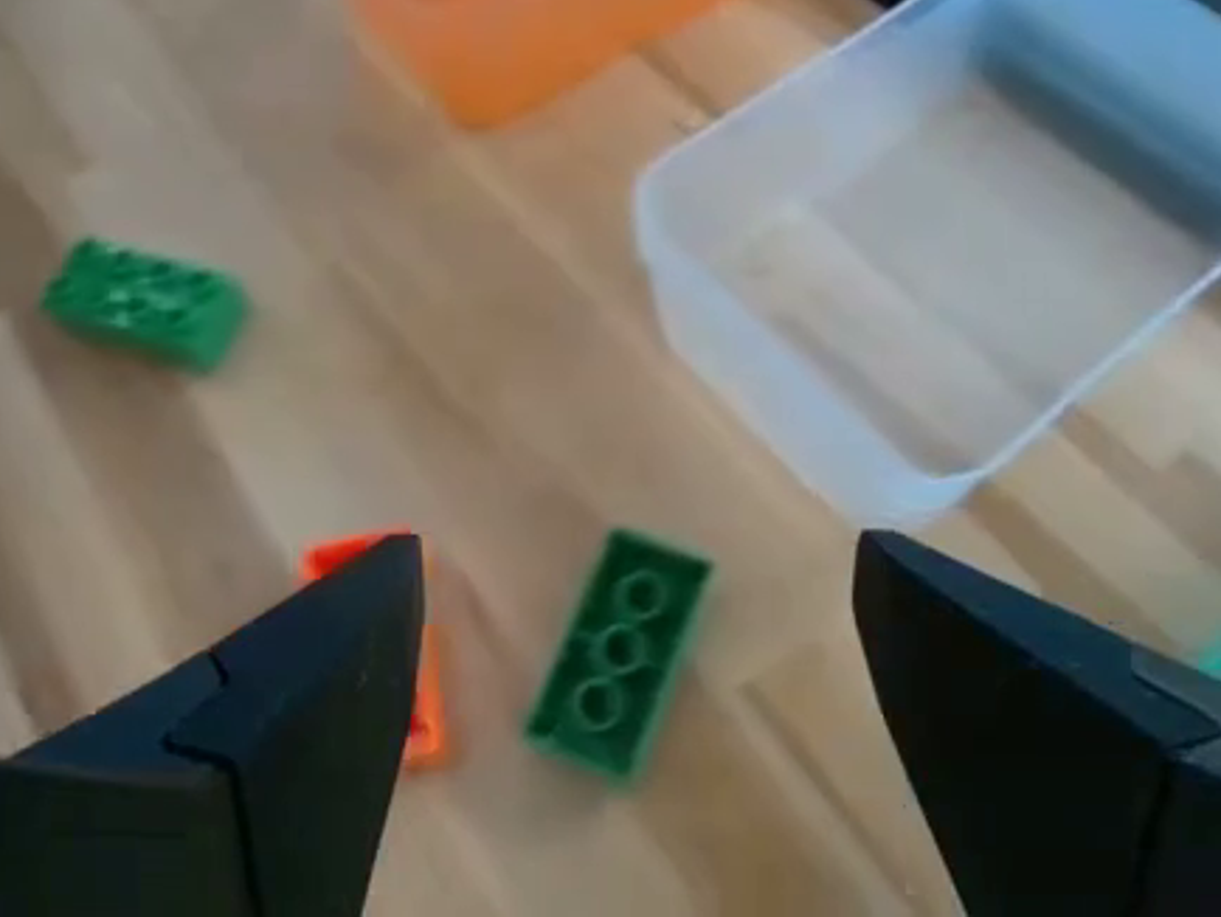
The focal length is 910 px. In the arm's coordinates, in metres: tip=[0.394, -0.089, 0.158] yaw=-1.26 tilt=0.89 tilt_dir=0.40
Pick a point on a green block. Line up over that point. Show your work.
Green block: pixel (606, 696)
Spot straight below the gripper: (661, 776)
Gap right in the image ≈ -0.013 m
Gap up in the image ≈ 0.018 m
Image right, in the arm's axes = (cos(yaw), sin(yaw)) = (cos(-1.26), sin(-1.26)) = (0.306, -0.952)
Image up, in the arm's axes = (-sin(yaw), cos(yaw)) = (0.952, 0.306)
Move = gap right × image right + gap up × image up = -0.013 × (0.306, -0.952) + 0.018 × (0.952, 0.306) = (0.013, 0.018) m
Goal = tip + move = (0.394, -0.089) + (0.013, 0.018) = (0.407, -0.071) m
Length of the move = √(0.013² + 0.018²) = 0.022 m
Lined up to begin with (within 0.02 m)? 0.022 ≥ 0.02, so no
